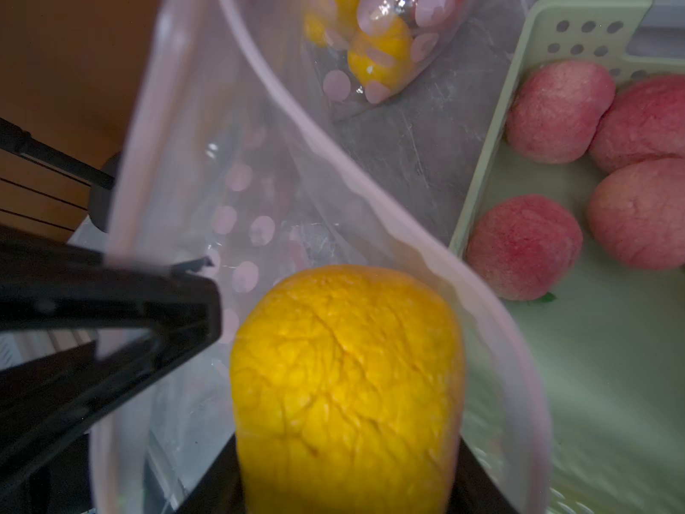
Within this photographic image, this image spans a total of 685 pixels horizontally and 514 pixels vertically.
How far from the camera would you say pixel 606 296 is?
0.21m

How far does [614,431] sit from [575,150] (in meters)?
0.18

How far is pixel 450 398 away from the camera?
0.06 metres

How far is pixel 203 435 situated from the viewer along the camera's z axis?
282 millimetres

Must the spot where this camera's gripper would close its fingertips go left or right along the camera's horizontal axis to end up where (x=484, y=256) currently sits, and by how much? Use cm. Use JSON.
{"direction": "right", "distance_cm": 9.3}

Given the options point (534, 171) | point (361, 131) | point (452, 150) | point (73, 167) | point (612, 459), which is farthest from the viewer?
point (73, 167)

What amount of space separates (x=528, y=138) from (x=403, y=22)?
0.12 meters

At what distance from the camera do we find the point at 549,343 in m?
0.21

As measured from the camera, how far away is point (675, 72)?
190 millimetres

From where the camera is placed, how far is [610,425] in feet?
0.63

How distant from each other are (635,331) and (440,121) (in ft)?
0.72

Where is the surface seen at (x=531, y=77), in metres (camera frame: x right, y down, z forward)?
(0.140, -0.123, 0.208)

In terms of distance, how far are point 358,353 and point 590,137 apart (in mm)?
242

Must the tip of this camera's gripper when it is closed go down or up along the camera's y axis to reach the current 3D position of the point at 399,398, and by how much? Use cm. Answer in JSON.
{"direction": "up", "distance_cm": 2.1}

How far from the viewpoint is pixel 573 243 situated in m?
0.18

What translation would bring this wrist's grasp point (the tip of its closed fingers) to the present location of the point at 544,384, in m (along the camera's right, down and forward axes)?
(0.142, 0.036, 0.108)

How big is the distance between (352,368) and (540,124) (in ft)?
0.74

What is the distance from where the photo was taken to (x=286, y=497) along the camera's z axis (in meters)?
0.06

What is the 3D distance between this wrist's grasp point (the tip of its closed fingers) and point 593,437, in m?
0.20

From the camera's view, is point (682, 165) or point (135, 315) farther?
point (682, 165)

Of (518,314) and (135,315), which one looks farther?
(518,314)

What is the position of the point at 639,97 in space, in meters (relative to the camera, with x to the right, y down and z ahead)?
(0.195, -0.098, 0.184)

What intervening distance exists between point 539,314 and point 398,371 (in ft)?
0.69

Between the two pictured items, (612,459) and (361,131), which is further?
(361,131)

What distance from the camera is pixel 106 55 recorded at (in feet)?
1.17

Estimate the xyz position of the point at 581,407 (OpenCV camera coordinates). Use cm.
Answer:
(16.5, 9.7, 19.9)

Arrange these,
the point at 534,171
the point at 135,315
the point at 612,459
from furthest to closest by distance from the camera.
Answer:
the point at 534,171 > the point at 612,459 > the point at 135,315
